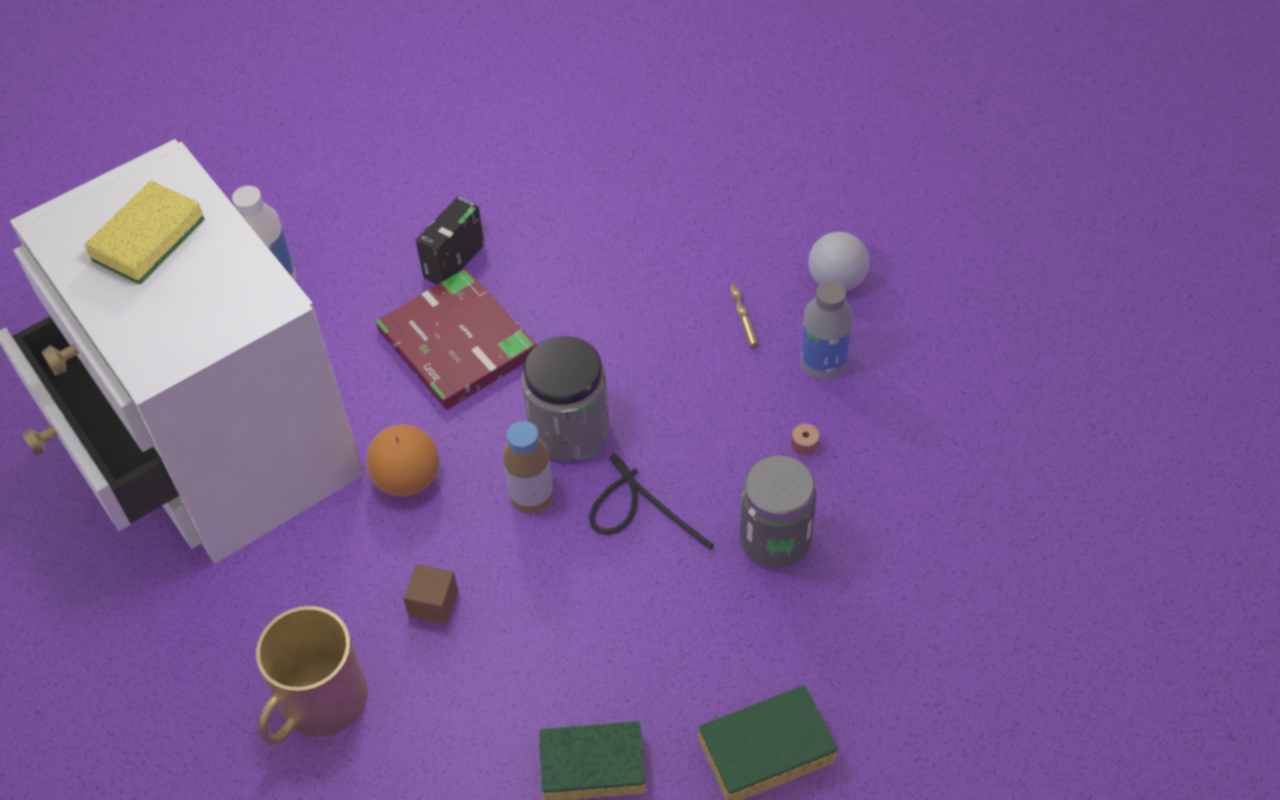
Looking through the camera, the point at (172, 161) is about 155cm away.
As far as I can tell, the point at (109, 312) is 144cm from the camera.
The distance from the ball near (839, 260) to the box near (456, 338) is 43cm.
For the ball near (839, 260) versus the sponge near (592, 761), closer to the camera is the sponge.
The depth of the bottle near (527, 469) is 156cm.
